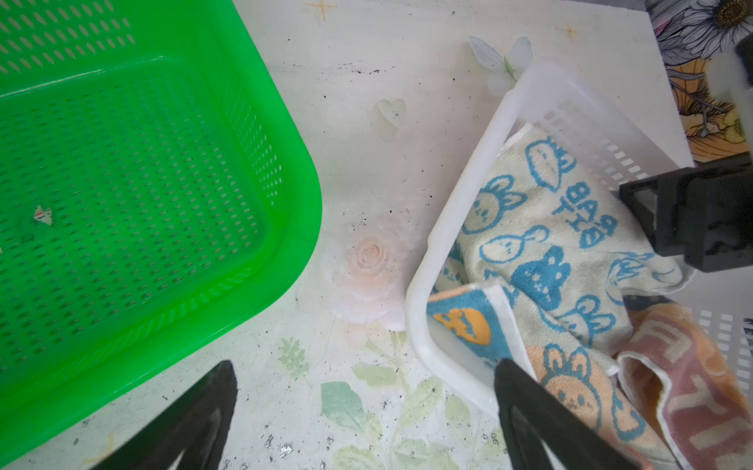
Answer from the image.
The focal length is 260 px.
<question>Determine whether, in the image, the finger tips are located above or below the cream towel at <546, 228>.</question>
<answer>Below.</answer>
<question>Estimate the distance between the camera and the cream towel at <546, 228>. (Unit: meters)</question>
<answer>Roughly 0.232m.</answer>
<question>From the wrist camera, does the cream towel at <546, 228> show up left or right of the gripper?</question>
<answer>Right.</answer>
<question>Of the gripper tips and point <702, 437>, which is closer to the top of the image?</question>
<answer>The gripper tips.</answer>
